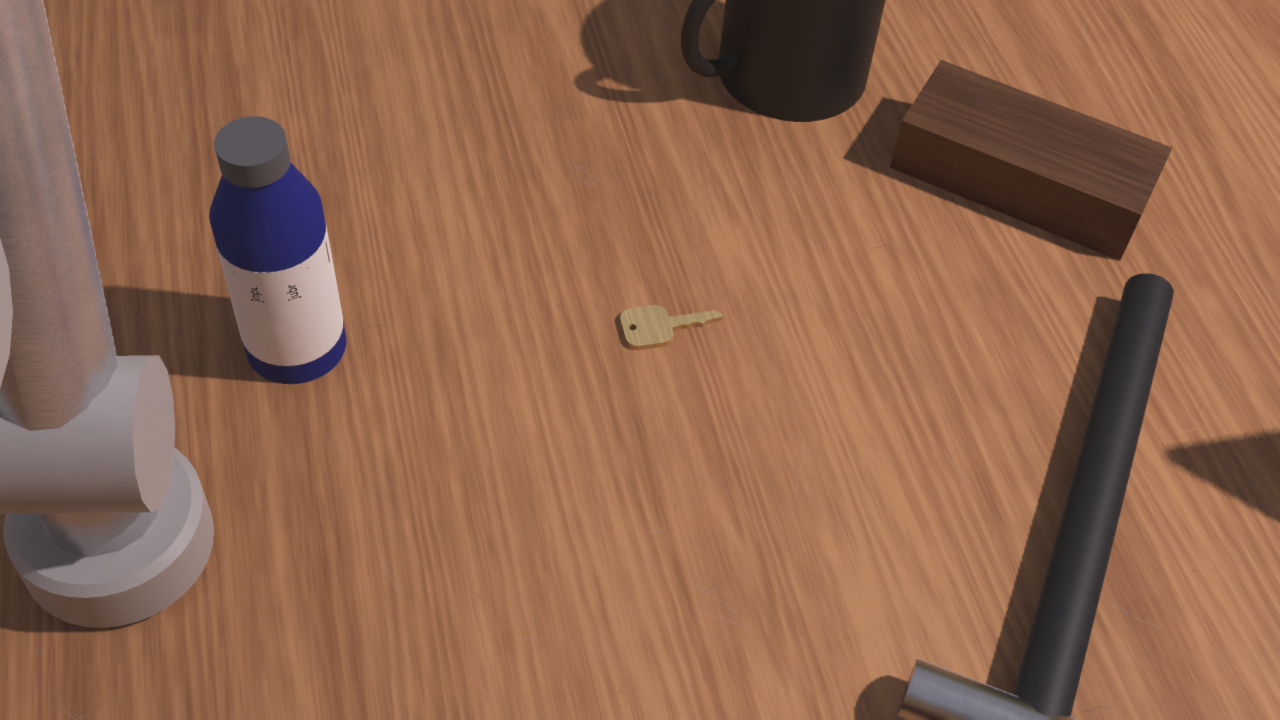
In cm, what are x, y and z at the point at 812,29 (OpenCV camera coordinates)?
(9.4, -17.9, 79.2)

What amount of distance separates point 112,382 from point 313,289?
12.8cm

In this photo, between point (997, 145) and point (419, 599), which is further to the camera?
point (997, 145)

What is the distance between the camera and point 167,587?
24.64 inches

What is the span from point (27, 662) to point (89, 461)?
122 mm

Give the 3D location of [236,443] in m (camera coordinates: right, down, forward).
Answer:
(-0.192, 0.040, 0.693)

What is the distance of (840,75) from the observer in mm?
824

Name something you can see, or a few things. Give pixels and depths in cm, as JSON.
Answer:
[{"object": "block", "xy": [1029, 158], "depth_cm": 78.4}]

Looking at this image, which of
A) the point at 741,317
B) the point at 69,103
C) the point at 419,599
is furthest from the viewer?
the point at 69,103

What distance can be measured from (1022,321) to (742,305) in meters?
0.147

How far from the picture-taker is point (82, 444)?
0.554 metres

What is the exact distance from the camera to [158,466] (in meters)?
0.591

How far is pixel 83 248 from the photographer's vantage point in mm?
531

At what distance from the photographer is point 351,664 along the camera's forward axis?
62.7cm

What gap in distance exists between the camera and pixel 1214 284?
78.5 cm

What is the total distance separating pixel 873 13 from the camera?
80.2cm

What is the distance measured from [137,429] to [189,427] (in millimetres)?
138

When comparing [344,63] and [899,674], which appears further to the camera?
[344,63]
